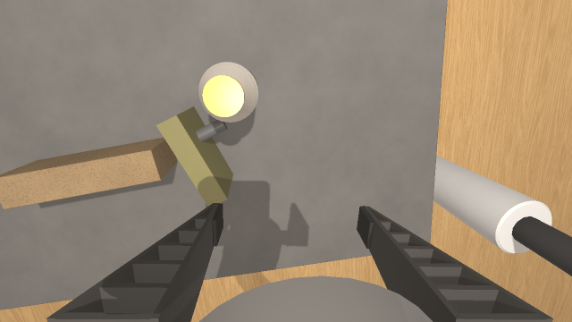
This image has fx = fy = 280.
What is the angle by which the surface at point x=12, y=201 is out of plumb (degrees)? 90
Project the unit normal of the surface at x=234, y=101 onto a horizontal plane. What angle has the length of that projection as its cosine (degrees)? 90
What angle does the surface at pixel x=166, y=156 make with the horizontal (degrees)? 90
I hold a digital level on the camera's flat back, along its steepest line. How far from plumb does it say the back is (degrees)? 72
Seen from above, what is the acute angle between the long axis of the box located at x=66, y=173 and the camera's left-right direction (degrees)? 9
